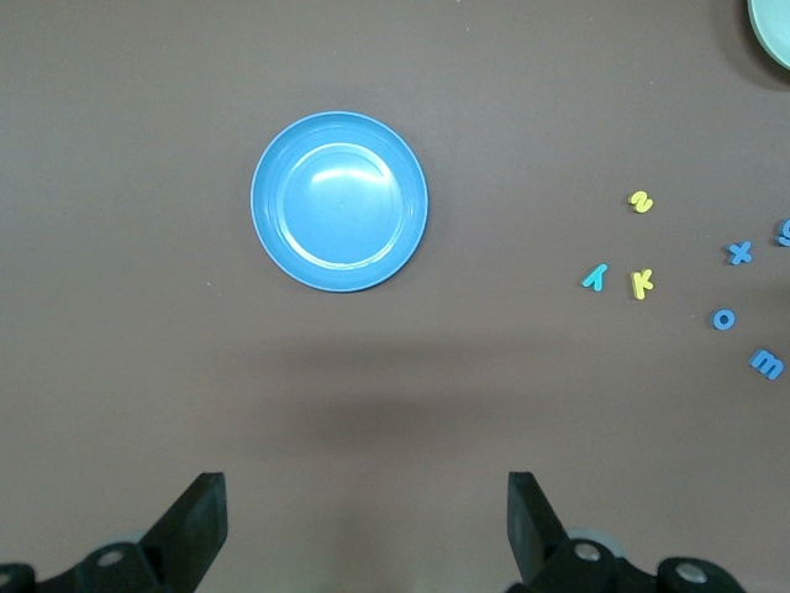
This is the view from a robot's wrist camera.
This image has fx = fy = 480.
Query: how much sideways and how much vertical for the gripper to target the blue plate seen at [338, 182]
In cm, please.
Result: The move is 5.9 cm left and 16.4 cm up.
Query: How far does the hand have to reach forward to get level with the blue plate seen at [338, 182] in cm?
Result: I'd say 39.6 cm.
